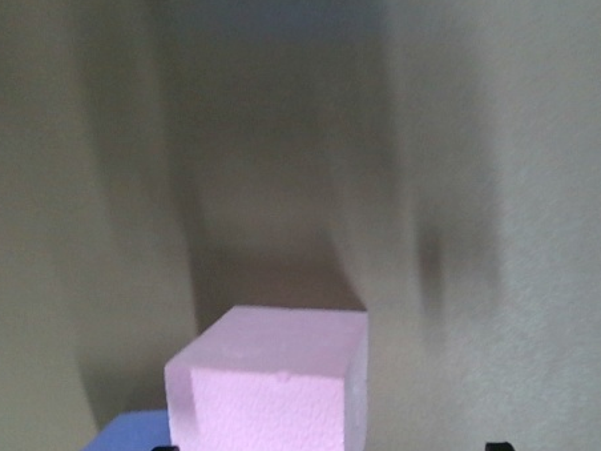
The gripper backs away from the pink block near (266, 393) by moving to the right.
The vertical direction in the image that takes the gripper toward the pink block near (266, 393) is up.
